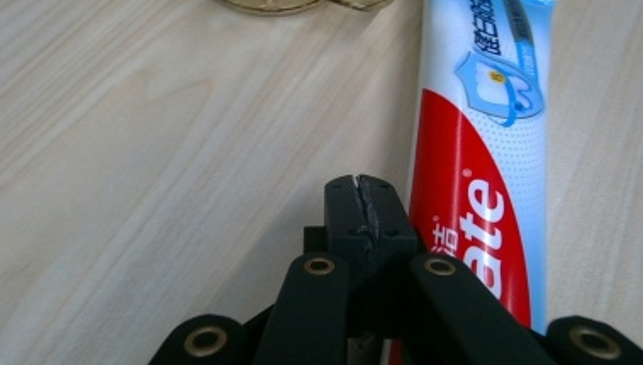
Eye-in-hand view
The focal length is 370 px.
**I'm wondering how far the toothpaste tube @ [482, 174] is from point [153, 204]. Round it.**
10 centimetres

**I'm wondering how far point [374, 180] is from point [251, 250]. Round it.**
5 centimetres

**I'm wondering how far point [287, 279] is from point [184, 14]. Round it.**
12 centimetres

**I'm wondering how far point [143, 157] is from point [598, 184]. Round it.**
16 centimetres

**Depth estimate for the toothpaste tube @ [482, 174], please. Round it.**
11 centimetres

**I want to know how far point [251, 250] is from the camera. Round it.**
12 centimetres

**Let me know the depth of point [598, 184]. Round it.**
13 centimetres

